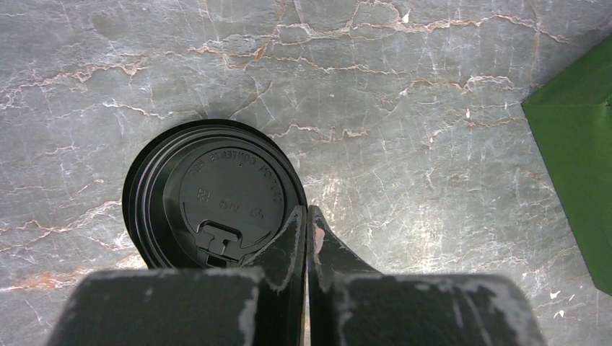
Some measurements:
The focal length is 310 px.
Along the viewing direction, how far away is point (515, 82)?
Options: 223 mm | 434 mm
223 mm
For point (180, 134) and point (444, 290), how much farther from the camera is the first?
Options: 281 mm | 139 mm | 570 mm | 1155 mm
139 mm
Compare point (223, 17) with point (428, 69): which one is closer to the camera?
Options: point (223, 17) | point (428, 69)
point (223, 17)
